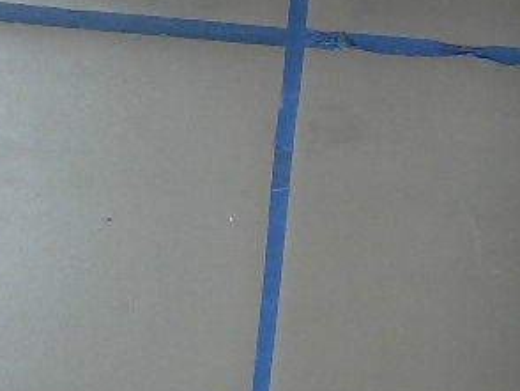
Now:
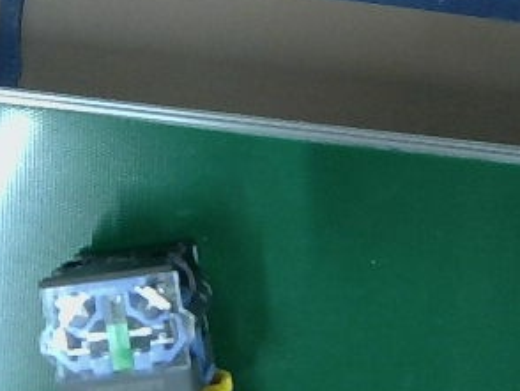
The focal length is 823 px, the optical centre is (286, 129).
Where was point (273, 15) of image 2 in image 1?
out of view
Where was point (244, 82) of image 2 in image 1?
out of view
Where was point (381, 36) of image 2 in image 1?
out of view
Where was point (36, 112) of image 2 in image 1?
out of view
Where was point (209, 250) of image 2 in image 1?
out of view
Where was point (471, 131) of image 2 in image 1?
out of view
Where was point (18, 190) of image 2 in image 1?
out of view
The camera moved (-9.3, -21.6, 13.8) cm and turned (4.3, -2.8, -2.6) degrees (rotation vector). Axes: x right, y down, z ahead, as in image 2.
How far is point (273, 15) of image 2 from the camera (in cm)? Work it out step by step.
Same point in image 1: out of view, so can't triangulate
Estimated depth ≈ 27.8 cm
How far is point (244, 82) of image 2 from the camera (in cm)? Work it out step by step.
Same point in image 1: out of view, so can't triangulate
Estimated depth ≈ 28.1 cm
